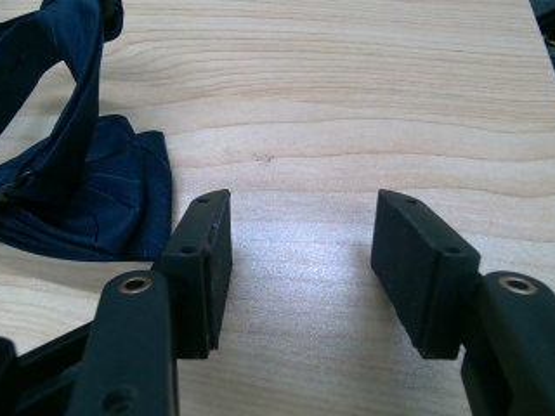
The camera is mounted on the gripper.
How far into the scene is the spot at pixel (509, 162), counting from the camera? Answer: 12.9cm.
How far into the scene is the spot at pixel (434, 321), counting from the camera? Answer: 7.2cm.
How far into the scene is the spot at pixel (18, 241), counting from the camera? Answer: 10.2cm.
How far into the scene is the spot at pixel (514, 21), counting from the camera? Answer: 16.8cm.
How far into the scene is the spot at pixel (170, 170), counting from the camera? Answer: 11.9cm.
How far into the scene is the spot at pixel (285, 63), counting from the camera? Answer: 15.2cm.
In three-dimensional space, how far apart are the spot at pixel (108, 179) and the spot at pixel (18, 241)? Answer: 2.9cm.
